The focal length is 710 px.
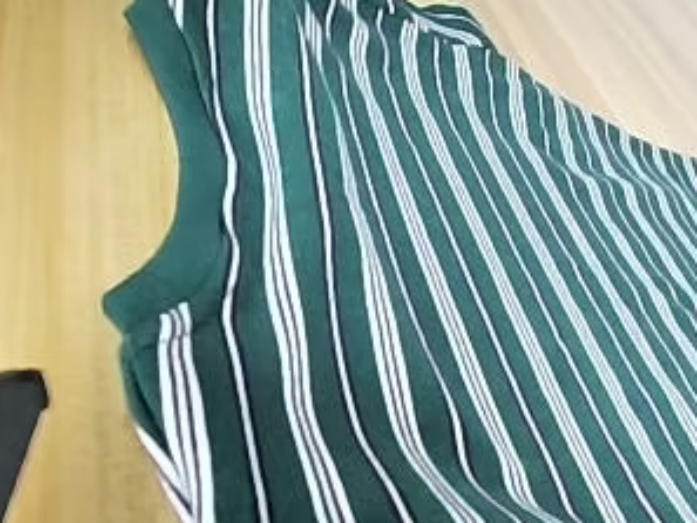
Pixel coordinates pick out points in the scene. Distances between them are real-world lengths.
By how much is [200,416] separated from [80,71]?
0.444 ft

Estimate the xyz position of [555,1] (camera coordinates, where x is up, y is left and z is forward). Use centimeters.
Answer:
(18.2, -14.5, 53.1)

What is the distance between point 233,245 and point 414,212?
8.7cm

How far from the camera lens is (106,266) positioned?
198 mm

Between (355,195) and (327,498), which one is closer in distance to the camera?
(327,498)

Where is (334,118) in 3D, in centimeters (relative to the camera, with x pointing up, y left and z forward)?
(5.7, 0.6, 29.3)

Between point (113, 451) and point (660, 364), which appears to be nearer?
point (113, 451)

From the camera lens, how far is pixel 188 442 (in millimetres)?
170

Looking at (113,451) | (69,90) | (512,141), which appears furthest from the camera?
(512,141)

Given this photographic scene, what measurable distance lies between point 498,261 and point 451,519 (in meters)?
0.127

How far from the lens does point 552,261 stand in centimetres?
30.4

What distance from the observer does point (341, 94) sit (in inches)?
12.18

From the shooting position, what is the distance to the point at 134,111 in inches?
9.65

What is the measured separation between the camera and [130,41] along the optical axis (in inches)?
10.56

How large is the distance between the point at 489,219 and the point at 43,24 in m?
0.184

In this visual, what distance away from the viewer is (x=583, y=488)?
0.220 metres

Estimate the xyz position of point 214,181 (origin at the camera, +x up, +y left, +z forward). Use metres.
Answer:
(0.026, 0.044, 0.235)

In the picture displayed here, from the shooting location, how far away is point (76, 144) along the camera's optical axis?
22.4 cm

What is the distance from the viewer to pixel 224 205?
0.752ft

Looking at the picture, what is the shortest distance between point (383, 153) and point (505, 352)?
0.097m

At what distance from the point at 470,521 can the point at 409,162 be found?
0.528ft

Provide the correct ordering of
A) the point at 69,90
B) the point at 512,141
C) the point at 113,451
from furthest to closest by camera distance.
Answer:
the point at 512,141, the point at 69,90, the point at 113,451

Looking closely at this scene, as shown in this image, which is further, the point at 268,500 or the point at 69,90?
the point at 69,90
